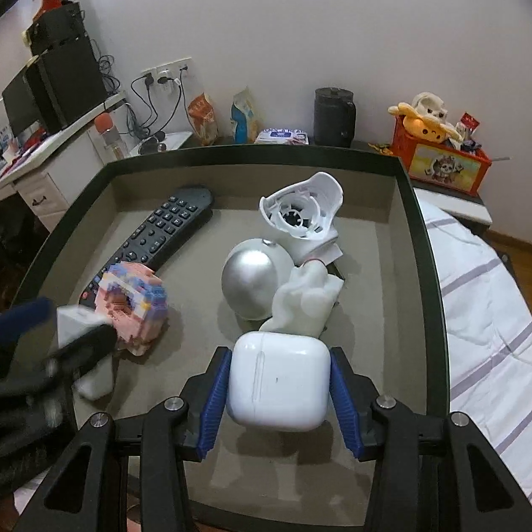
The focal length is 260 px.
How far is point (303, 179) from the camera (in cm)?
19.6
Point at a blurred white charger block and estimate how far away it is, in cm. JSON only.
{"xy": [76, 321], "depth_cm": 10.8}
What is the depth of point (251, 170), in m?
0.199
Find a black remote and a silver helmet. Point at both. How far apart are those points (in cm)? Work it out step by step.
Black remote: at (164, 224), depth ≈ 19.3 cm
Silver helmet: at (253, 279), depth ≈ 13.6 cm
Difference in the image plane ≈ 9.2 cm
Depth difference = 19.3 − 13.6 = 5.7 cm
Total distance = √(difference in the image plane² + depth difference²) = √(9.2² + 5.7²) = 10.8 cm
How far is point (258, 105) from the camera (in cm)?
82.0
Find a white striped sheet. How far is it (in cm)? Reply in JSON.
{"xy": [494, 338], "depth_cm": 14.0}
